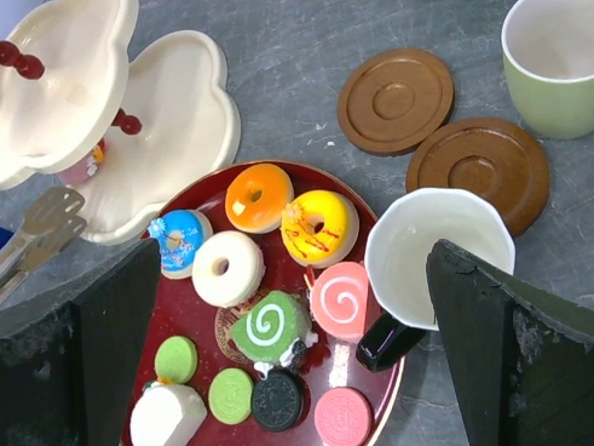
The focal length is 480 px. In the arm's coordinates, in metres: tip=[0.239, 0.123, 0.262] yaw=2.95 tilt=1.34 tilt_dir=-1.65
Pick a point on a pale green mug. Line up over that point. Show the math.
Pale green mug: at (575, 35)
Going straight down, the gripper lands at: (402, 320)
Offset right in the picture: about 0.136 m
Offset up in the picture: about 0.201 m
Picture right, in the arm's axes = (cos(yaw), sin(yaw)) = (cos(2.95), sin(2.95)) = (-0.982, 0.190)
Picture up, in the arm's axes = (-sin(yaw), cos(yaw)) = (-0.190, -0.982)
Move = offset right * picture right + offset up * picture up = 0.136 * (-0.982, 0.190) + 0.201 * (-0.190, -0.982) = (-0.172, -0.172) m
Goal = tip + move = (0.239, 0.123) + (-0.172, -0.172) = (0.067, -0.049) m
Length of the move = sqrt((-0.172)^2 + (-0.172)^2) = 0.243 m
Lined up already (within 0.02 m)? 0.243 >= 0.02, so no
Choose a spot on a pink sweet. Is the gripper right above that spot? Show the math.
Pink sweet: at (341, 415)
Going straight down, the gripper lands at: (402, 320)
Offset right in the picture: about -0.077 m
Offset up in the picture: about -0.048 m
Picture right, in the arm's axes = (cos(yaw), sin(yaw)) = (cos(2.95), sin(2.95)) = (-0.982, 0.190)
Picture up, in the arm's axes = (-sin(yaw), cos(yaw)) = (-0.190, -0.982)
Move = offset right * picture right + offset up * picture up = -0.077 * (-0.982, 0.190) + (-0.048) * (-0.190, -0.982) = (0.085, 0.033) m
Goal = tip + move = (0.239, 0.123) + (0.085, 0.033) = (0.324, 0.156) m
Length of the move = sqrt(0.085^2 + 0.033^2) = 0.091 m
Lined up (within 0.02 m)? 0.091 >= 0.02, so no
